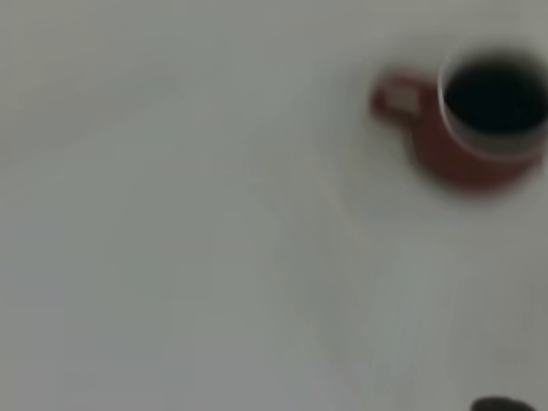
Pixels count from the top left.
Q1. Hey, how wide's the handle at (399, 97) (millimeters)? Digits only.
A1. 37

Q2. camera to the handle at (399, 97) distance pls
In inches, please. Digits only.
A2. 25.9

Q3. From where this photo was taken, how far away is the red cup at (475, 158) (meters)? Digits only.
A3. 0.616

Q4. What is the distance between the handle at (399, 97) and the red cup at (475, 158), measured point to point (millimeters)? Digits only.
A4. 76

